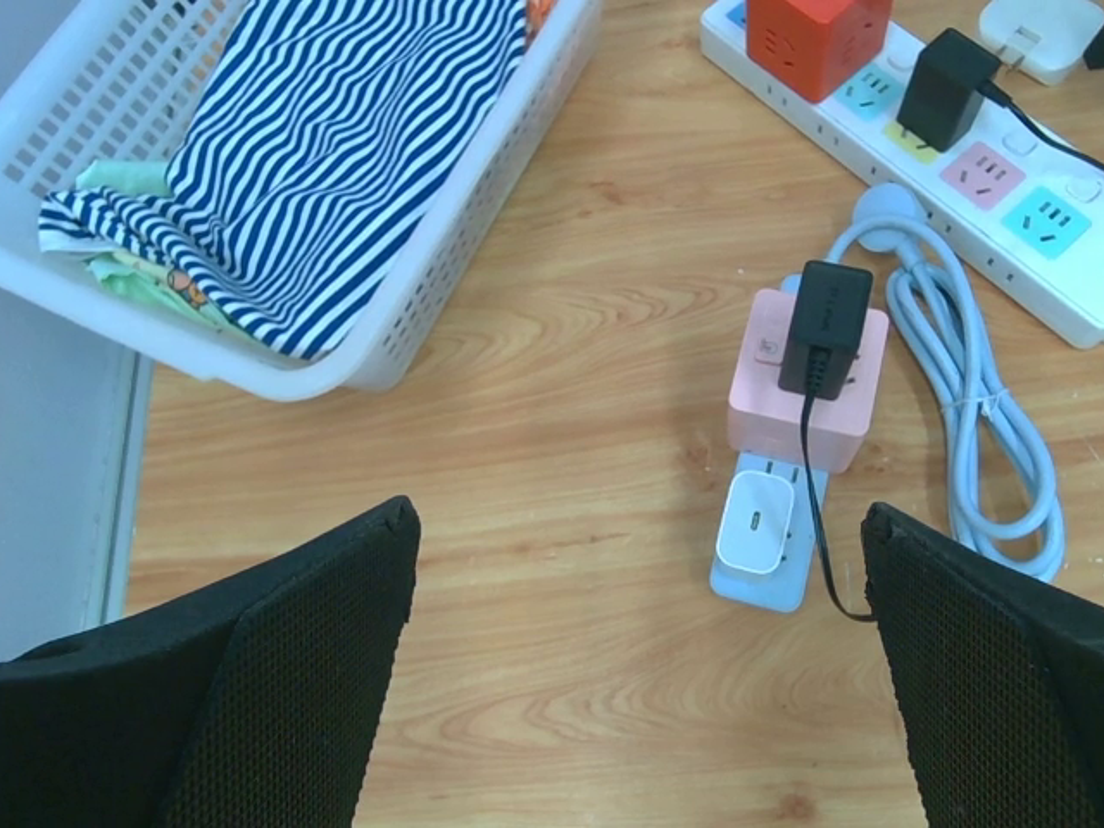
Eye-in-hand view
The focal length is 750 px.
i need the depth for the orange cube at [816, 38]
Answer:
About 38.3 cm
What is the length of the black rectangular plug adapter at [832, 302] at its widest or tallest, whichever is longer?
Answer:
About 5.0 cm
The black rectangular plug adapter at [832, 302] less wide than 4 cm?
Answer:
Yes
Estimate how far the orange cube at [816, 38] lies from the black rectangular plug adapter at [832, 302] in the physical scene.
Answer:
About 19.3 cm
